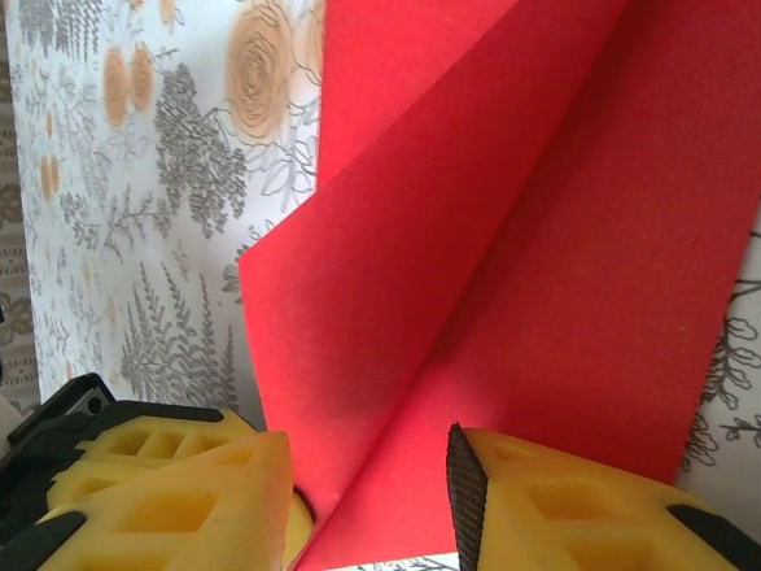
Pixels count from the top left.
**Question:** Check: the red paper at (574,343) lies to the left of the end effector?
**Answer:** No.

